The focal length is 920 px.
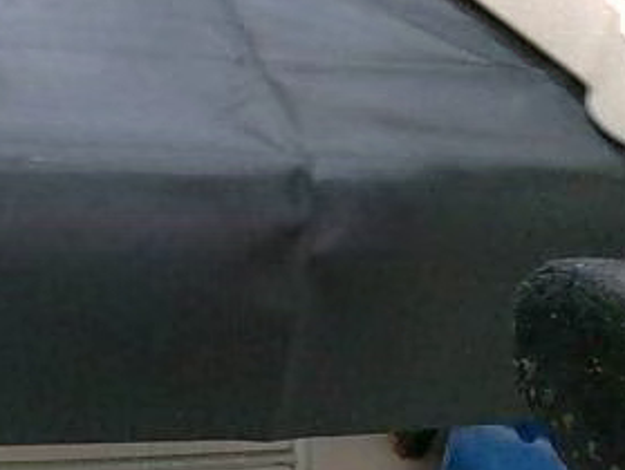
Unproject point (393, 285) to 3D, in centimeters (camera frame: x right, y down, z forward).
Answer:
(2.2, 1.4, 26.0)

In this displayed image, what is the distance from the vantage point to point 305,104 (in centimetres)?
27.6

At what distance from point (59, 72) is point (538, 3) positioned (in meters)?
0.17

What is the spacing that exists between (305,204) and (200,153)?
1.22 inches

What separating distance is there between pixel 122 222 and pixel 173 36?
88 millimetres

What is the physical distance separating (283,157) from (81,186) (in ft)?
0.18

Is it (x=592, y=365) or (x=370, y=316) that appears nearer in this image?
(x=592, y=365)

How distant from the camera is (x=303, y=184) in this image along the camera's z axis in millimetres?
244

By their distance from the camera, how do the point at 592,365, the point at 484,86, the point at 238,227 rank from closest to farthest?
the point at 592,365
the point at 238,227
the point at 484,86

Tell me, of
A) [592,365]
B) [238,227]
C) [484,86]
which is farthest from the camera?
[484,86]

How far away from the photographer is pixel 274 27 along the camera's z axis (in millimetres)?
312

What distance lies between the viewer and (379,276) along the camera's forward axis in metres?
0.26

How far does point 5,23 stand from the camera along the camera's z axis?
0.27 metres

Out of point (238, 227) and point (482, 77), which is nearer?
point (238, 227)

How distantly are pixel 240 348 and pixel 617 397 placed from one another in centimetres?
17.4

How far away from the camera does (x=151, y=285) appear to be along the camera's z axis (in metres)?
0.24

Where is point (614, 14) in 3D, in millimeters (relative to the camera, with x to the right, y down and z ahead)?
(90, -67, 291)

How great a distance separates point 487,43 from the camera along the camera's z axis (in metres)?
0.34

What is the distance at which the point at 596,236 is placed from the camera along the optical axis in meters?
0.27

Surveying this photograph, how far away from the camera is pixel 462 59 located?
322 mm

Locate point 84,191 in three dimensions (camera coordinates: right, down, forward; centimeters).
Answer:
(-5.7, -1.1, 22.3)

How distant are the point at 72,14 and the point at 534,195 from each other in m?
0.15
